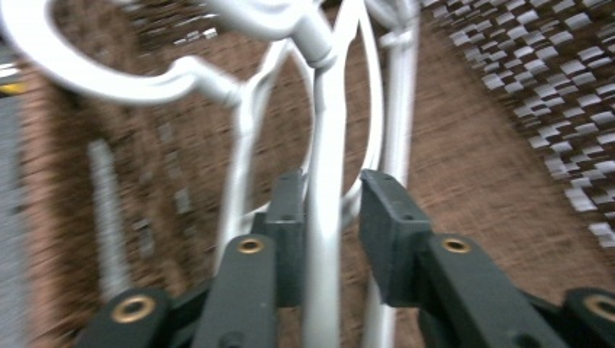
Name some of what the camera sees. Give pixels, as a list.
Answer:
- basket (324, 218)

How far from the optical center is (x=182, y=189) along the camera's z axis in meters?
0.203

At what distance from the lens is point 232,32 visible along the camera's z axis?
25.7 cm

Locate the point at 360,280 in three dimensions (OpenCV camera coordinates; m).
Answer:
(0.032, 0.065, 0.192)

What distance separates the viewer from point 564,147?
21.2 centimetres

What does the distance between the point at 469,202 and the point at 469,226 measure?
0.017 metres

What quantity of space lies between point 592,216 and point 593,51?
10.4 centimetres

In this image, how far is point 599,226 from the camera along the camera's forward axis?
0.659 feet

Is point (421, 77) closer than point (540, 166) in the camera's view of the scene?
No

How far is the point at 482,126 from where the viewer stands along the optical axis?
231 mm

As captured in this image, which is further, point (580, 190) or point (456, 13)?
point (456, 13)

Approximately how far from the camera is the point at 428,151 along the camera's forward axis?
8.75 inches

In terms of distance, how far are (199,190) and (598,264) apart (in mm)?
254

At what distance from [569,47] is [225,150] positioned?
22.6cm

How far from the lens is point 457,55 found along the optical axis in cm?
26.0

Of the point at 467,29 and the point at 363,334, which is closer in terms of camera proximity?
the point at 363,334

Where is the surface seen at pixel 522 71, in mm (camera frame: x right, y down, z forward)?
(154, -73, 223)

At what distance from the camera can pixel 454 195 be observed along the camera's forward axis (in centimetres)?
20.9
